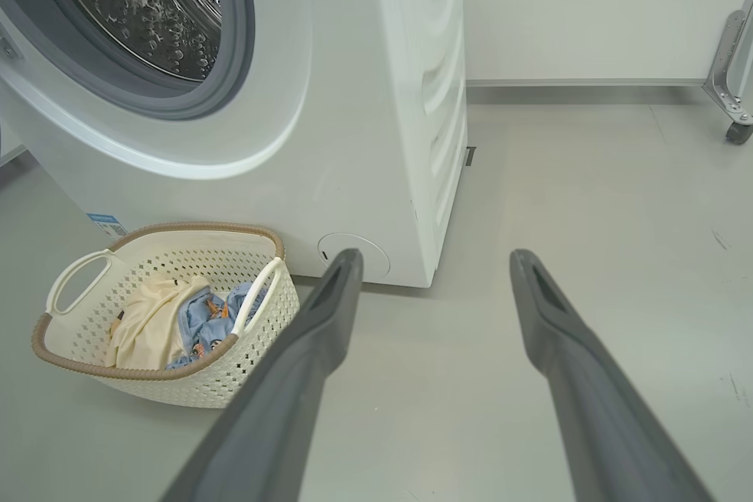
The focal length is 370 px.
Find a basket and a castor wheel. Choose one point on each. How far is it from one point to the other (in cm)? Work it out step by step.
Basket: at (233, 254), depth ~ 55.8 cm
Castor wheel: at (739, 132), depth ~ 75.7 cm
Gap across the image ~ 98.7 cm
Depth gap = 75.7 - 55.8 = 19.9 cm
Distance = sqrt(gap across the image**2 + depth gap**2) = sqrt(98.7**2 + 19.9**2) = 100.7 cm
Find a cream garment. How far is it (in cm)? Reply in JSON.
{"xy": [144, 343], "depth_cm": 48.7}
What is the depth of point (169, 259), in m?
0.575
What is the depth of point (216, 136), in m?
0.456
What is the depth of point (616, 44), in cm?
82.9
